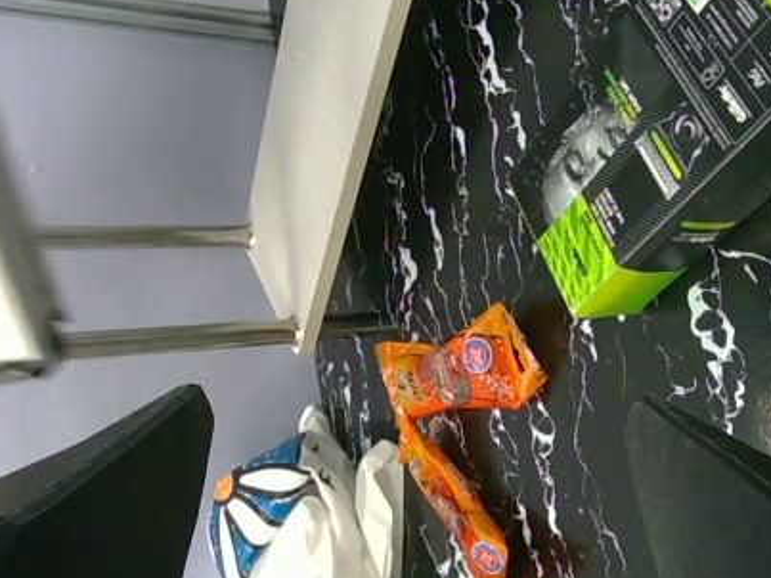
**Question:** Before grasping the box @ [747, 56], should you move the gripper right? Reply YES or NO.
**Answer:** YES

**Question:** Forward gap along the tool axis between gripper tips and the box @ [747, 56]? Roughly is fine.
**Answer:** 8 inches

